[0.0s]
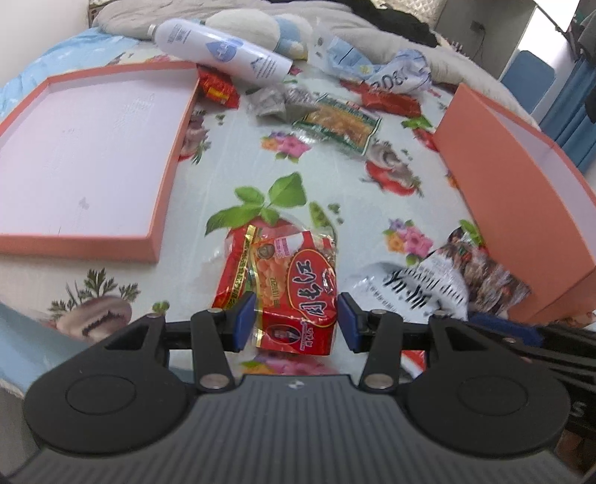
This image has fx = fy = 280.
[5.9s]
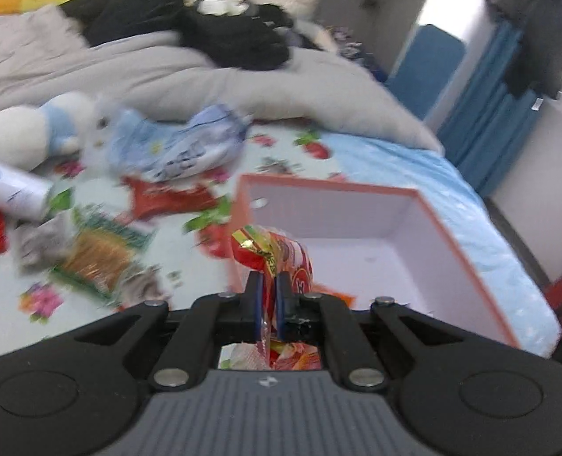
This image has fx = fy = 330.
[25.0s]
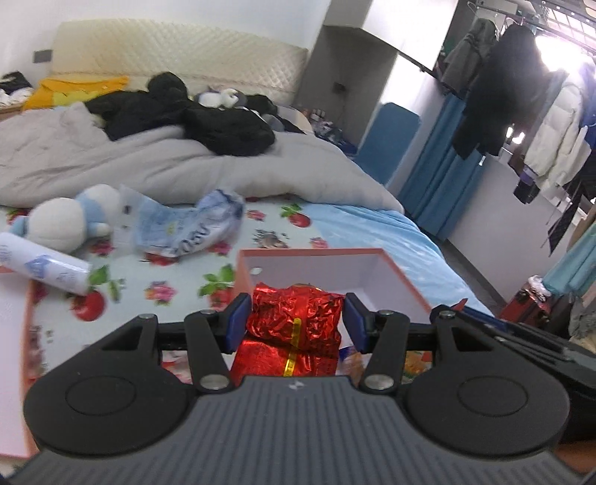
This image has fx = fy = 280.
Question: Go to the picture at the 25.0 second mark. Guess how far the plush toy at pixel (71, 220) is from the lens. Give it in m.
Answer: approximately 0.377 m

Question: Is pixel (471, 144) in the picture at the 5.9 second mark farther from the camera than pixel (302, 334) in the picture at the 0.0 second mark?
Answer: yes

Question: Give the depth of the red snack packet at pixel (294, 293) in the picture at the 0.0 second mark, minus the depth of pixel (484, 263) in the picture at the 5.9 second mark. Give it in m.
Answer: -0.481 m

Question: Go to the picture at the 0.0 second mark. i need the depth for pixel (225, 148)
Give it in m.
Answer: approximately 0.285 m

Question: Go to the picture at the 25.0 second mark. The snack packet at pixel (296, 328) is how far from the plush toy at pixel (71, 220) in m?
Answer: approximately 0.477 m

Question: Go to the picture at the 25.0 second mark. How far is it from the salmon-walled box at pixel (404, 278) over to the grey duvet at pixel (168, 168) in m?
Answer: approximately 0.602 m

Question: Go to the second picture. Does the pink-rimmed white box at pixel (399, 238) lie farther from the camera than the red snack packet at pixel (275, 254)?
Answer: yes

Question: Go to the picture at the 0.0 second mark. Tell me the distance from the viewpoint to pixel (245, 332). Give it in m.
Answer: approximately 0.108 m

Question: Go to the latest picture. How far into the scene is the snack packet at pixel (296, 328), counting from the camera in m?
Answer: approximately 0.133 m

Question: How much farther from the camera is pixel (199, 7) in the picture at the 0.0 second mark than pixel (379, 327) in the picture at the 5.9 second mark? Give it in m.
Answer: 0.377 m

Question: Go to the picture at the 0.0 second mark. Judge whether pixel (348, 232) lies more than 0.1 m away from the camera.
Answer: yes

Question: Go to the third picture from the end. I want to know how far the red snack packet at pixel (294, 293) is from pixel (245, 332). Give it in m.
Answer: approximately 0.049 m

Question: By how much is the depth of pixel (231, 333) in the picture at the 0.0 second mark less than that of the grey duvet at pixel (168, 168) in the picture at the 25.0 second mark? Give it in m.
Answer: 0.541 m

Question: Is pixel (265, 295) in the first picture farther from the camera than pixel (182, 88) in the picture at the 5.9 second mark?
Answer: no

